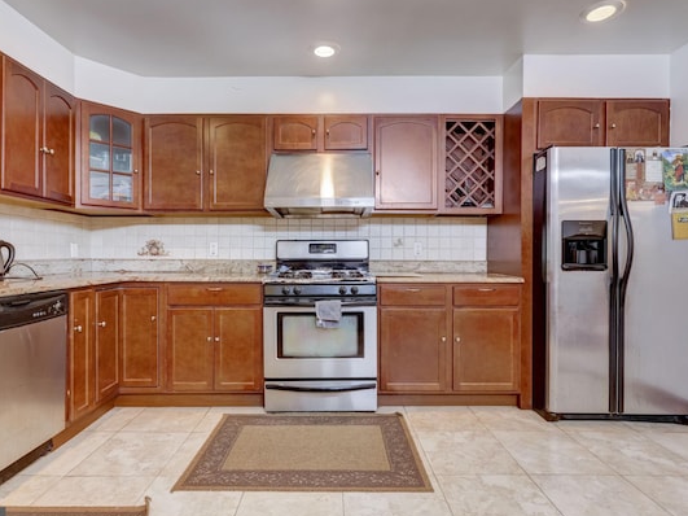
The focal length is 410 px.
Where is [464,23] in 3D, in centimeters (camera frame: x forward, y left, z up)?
(258, -74, 145)

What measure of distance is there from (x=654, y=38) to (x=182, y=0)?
3010mm

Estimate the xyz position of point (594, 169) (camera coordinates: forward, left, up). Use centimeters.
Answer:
(268, -160, 57)

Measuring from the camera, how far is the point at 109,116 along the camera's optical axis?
2.98 metres

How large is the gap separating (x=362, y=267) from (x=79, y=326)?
2.07m

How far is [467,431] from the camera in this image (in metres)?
2.57

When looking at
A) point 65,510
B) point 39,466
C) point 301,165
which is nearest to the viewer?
point 65,510

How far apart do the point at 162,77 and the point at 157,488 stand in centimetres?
292

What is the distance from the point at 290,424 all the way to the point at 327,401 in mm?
325

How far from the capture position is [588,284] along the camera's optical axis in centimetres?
270

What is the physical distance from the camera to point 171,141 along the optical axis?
3.17 meters

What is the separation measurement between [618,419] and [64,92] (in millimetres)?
4293

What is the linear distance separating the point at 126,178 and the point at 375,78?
2097 mm

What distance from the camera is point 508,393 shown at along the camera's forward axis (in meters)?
2.97

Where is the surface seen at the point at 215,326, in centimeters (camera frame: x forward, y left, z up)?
(288, 92, -49)

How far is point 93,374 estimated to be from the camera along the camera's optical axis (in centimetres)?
256

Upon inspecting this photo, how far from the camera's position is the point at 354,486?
6.33ft

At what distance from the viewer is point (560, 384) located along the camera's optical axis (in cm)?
273

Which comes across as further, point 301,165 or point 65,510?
point 301,165

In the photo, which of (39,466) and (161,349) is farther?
(161,349)

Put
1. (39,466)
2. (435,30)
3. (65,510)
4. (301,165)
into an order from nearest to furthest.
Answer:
(65,510) → (39,466) → (435,30) → (301,165)

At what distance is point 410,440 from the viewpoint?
7.96ft
